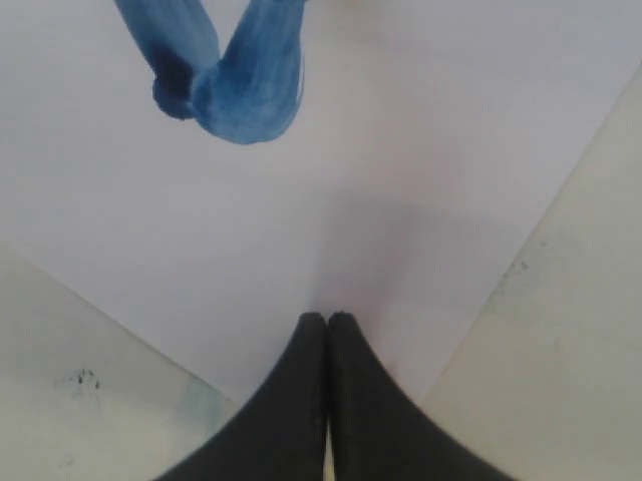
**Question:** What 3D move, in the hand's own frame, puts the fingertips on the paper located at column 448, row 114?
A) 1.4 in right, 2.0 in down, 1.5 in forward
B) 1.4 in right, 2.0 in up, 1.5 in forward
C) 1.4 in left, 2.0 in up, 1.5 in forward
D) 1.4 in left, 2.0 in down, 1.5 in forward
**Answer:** B

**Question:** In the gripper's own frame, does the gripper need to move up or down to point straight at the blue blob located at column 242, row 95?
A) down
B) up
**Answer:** B

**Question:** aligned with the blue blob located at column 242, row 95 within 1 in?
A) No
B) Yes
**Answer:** A

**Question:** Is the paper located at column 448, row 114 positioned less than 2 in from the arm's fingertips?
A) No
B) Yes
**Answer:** A

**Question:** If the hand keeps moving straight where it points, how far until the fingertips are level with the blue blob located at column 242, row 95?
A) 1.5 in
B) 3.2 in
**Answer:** A

